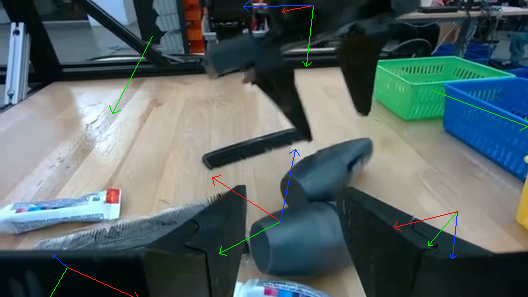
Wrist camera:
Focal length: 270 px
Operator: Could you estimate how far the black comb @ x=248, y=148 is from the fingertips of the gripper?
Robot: approximately 8.1 inches
